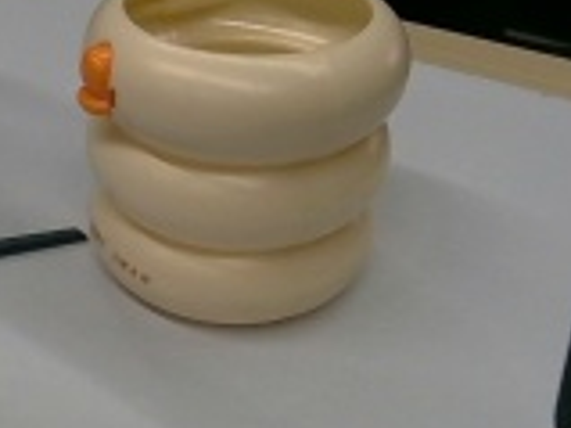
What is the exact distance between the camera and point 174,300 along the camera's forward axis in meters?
0.26

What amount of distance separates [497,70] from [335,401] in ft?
0.99

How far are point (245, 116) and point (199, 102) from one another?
13 millimetres

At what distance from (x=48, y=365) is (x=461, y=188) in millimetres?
191

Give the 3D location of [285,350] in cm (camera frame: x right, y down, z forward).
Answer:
(-0.1, 4.5, 26.6)

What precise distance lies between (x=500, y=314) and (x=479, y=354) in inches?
0.90

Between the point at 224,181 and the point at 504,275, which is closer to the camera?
the point at 224,181

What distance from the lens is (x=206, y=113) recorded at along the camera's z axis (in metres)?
0.22

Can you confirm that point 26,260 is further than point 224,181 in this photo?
Yes

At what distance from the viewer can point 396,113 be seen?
0.40 m

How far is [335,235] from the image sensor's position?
0.862 feet

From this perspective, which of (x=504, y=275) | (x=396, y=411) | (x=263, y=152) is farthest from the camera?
(x=504, y=275)

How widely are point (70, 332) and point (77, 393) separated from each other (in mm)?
27

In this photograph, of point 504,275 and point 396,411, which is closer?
point 396,411

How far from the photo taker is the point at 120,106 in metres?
0.22

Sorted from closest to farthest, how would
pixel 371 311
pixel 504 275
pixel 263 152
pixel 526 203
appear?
pixel 263 152 → pixel 371 311 → pixel 504 275 → pixel 526 203

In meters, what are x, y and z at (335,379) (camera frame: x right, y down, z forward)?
(0.014, 0.052, 0.258)

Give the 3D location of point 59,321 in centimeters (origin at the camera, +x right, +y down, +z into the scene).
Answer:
(-7.8, 3.8, 26.2)

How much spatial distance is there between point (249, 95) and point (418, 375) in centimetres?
10.9

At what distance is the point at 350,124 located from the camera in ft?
0.76

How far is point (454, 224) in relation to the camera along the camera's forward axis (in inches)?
13.03

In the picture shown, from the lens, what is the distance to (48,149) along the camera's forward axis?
34.6 cm

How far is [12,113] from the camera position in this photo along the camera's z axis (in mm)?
369
